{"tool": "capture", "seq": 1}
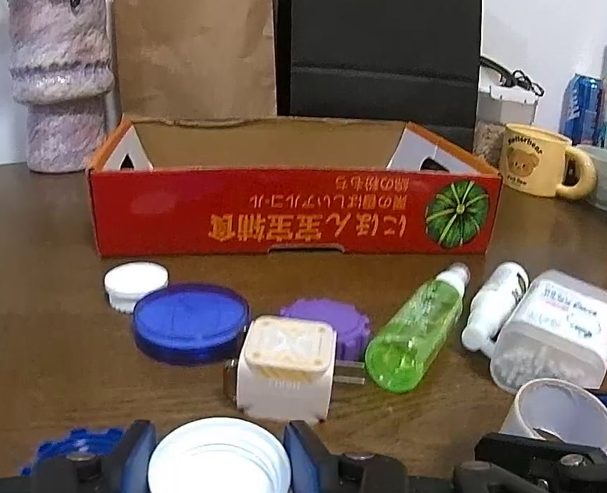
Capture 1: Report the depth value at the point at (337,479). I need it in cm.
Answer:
10.5
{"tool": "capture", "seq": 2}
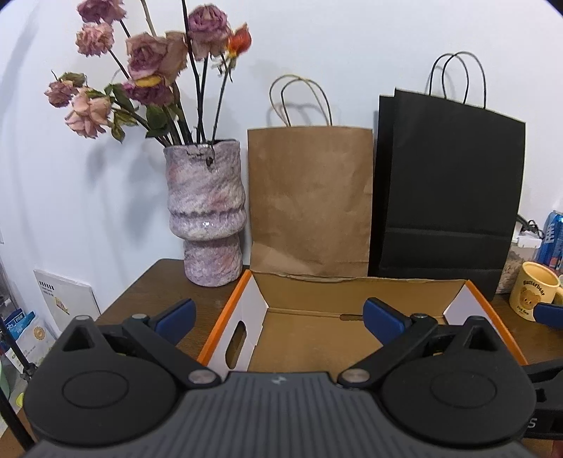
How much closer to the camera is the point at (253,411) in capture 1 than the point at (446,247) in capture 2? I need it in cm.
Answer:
11.6
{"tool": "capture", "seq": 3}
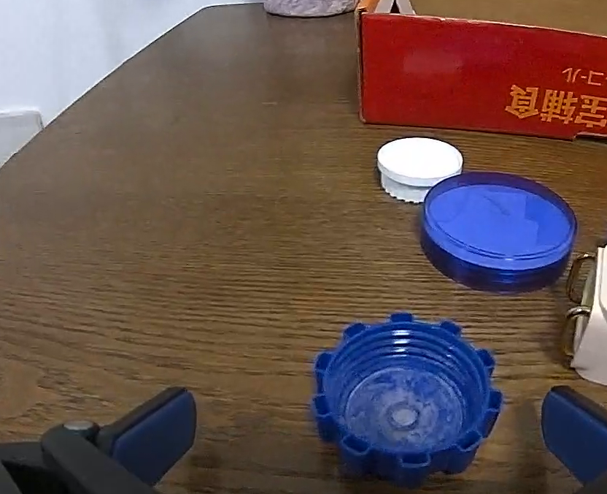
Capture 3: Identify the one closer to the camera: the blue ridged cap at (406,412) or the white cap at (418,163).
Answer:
blue ridged cap
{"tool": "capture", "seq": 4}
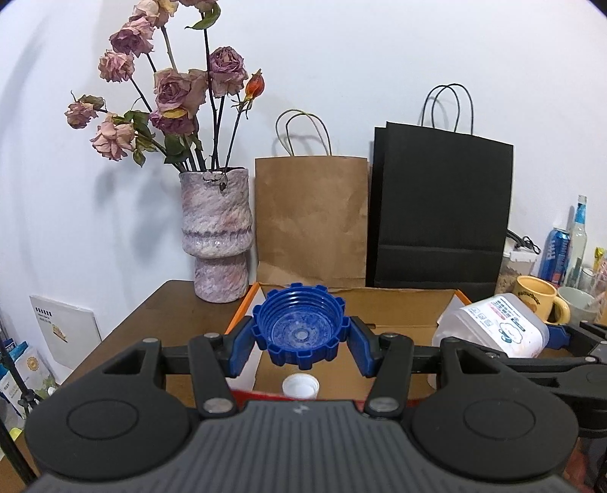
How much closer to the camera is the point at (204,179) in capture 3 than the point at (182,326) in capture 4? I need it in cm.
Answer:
13.9
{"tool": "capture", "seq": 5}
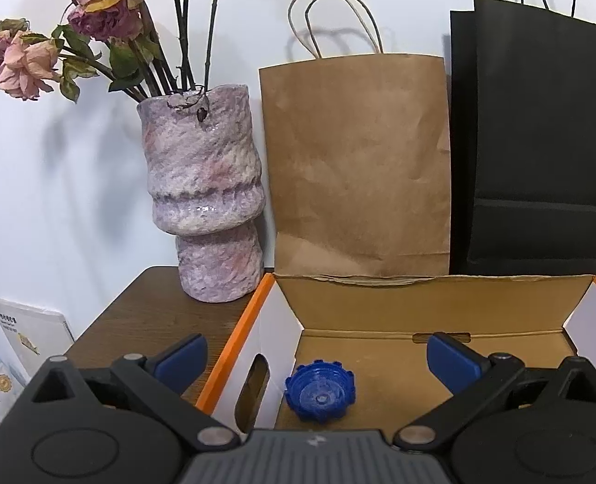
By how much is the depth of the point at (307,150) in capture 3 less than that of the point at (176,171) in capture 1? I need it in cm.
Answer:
6.5
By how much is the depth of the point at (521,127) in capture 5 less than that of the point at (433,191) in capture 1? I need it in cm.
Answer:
15.4
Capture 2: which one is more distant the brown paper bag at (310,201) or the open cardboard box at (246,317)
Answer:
brown paper bag
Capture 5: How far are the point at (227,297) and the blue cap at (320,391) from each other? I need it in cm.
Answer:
19.2
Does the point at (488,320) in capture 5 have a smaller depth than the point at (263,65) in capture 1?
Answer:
Yes.
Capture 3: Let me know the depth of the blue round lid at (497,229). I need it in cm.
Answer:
20.9
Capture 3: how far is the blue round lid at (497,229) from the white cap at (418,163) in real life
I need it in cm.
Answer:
5.8
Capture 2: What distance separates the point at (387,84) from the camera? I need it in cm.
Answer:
37.6
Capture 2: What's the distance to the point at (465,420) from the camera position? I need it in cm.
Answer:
3.5
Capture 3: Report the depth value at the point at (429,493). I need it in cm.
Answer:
14.0
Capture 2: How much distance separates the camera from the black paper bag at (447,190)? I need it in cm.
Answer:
32.5
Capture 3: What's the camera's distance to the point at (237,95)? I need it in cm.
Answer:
38.0
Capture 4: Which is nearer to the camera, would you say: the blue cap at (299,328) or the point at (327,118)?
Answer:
blue cap at (299,328)
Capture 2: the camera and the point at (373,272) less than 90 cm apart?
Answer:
Yes.
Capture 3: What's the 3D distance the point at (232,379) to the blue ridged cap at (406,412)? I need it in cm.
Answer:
6.3
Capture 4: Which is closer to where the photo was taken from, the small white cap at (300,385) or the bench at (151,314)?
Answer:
small white cap
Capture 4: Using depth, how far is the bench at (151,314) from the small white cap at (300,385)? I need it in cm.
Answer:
31.1
